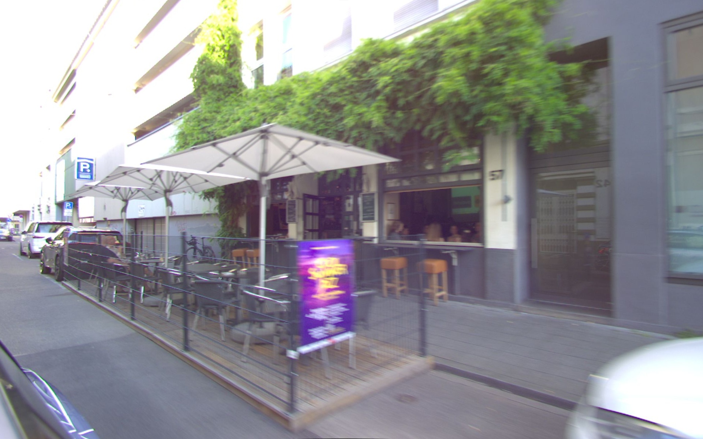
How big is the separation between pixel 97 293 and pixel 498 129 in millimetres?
8300

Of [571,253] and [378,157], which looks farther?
[571,253]

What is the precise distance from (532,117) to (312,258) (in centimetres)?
619

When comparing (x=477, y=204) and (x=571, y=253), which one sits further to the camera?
(x=477, y=204)

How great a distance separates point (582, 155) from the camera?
5.60 metres

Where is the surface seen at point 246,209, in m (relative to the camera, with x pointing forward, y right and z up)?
(11.53, -3.15, 0.28)

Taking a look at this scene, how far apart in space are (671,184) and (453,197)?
11.8 metres

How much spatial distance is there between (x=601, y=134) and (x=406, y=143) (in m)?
3.21

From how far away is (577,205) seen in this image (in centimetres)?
568

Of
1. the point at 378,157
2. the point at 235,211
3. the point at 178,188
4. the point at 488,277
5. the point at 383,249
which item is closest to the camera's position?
the point at 378,157

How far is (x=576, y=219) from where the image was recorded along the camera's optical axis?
5669 millimetres

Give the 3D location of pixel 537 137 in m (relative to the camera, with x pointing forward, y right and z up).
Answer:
(5.18, 2.72, 1.11)

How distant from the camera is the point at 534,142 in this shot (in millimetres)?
5302

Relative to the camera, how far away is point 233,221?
1178 cm

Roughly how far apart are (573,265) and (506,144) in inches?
83.0

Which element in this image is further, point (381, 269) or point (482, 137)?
point (381, 269)

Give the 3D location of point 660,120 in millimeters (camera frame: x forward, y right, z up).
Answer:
(4549, 3914, 1182)

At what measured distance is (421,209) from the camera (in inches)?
504

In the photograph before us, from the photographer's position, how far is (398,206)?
834 cm

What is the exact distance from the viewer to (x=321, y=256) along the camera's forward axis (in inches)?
403

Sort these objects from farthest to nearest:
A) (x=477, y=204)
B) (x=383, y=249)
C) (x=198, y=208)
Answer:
1. (x=477, y=204)
2. (x=198, y=208)
3. (x=383, y=249)

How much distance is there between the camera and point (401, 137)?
6.16 meters

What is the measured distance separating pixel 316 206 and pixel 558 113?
21.1 feet
